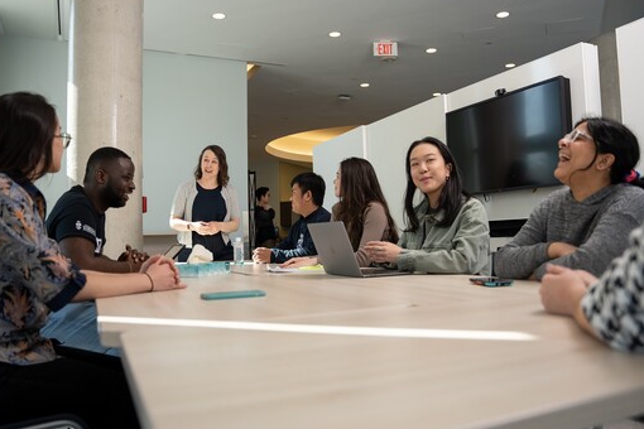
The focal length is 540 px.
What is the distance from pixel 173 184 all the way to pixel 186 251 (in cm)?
275

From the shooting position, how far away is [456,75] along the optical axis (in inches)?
283

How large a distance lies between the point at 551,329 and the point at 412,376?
0.33 metres

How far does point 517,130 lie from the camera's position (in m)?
3.99

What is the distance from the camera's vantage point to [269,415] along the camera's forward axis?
45 cm

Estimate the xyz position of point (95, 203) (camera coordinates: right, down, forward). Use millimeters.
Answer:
(-890, -42, 2151)

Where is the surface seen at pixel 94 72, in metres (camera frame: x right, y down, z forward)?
(-1.47, -0.92, 3.55)

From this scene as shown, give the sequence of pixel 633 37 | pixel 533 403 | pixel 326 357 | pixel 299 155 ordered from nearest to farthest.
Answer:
pixel 533 403 → pixel 326 357 → pixel 633 37 → pixel 299 155

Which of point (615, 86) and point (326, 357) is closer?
point (326, 357)

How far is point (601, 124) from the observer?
5.55 ft

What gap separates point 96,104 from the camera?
354cm

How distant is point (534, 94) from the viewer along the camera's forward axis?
368 cm

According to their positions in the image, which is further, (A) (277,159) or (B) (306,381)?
(A) (277,159)

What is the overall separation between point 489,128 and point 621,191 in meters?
2.71

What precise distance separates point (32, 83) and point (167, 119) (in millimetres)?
1367

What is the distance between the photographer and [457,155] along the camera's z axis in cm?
460

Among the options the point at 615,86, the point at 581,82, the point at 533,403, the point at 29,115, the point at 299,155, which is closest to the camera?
the point at 533,403

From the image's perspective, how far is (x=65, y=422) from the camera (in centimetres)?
108

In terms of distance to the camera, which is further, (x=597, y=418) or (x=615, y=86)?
(x=615, y=86)

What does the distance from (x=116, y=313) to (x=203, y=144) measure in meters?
5.41

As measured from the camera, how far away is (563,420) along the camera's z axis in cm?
46

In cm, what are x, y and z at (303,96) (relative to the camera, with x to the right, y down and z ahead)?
(-27, -178, 810)

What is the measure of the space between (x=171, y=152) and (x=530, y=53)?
14.6 ft
